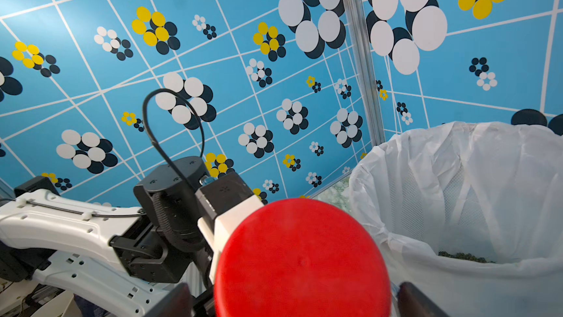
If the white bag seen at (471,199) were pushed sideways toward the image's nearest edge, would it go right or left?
right
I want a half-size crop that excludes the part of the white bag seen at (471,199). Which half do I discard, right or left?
right
